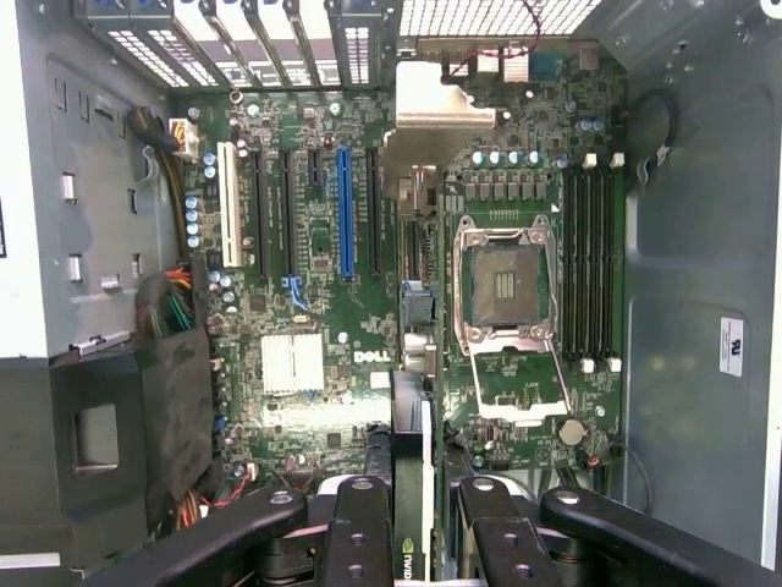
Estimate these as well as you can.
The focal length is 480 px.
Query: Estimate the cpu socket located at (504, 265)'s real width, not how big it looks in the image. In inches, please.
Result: Close to 3 inches.
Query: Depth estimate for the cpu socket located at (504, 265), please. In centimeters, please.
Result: Looks like 35 centimeters.
